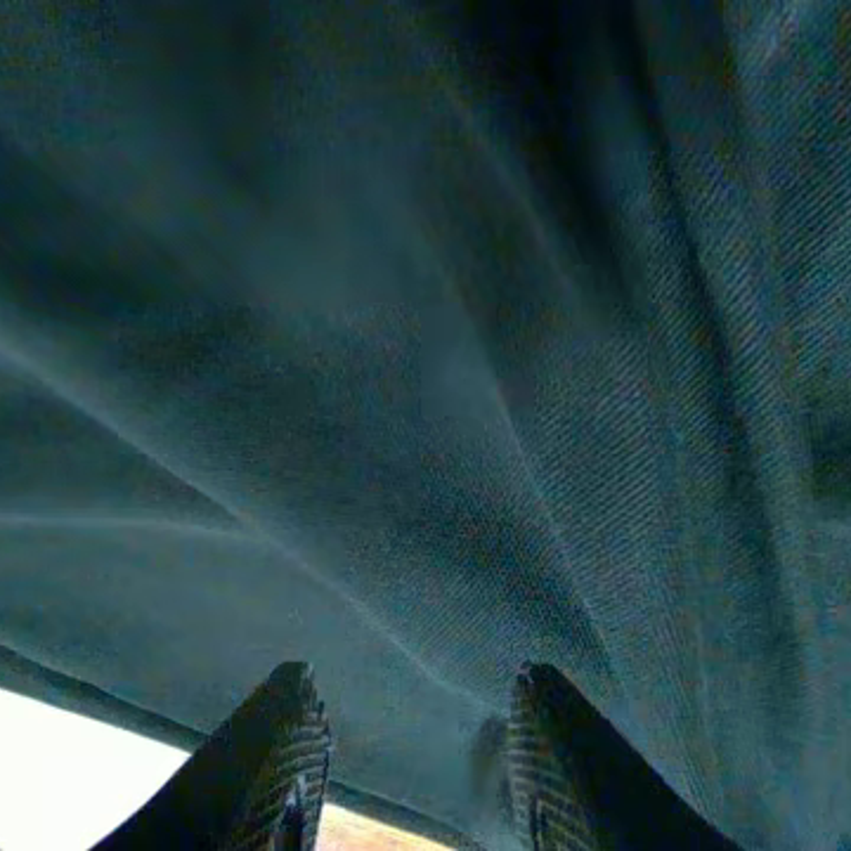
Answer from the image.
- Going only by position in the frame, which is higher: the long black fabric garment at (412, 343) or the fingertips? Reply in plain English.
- The long black fabric garment at (412, 343) is higher in the frame.
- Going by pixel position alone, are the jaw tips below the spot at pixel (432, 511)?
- Yes.
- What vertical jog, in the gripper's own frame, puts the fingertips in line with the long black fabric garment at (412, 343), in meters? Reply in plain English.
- In the gripper's frame, the vertical correction needed to align with the long black fabric garment at (412, 343) is 0.029 m up.
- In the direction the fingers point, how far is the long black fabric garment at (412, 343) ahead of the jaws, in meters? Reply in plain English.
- In the gripper's forward direction, the gap from the tips to the long black fabric garment at (412, 343) measures 0.052 m.
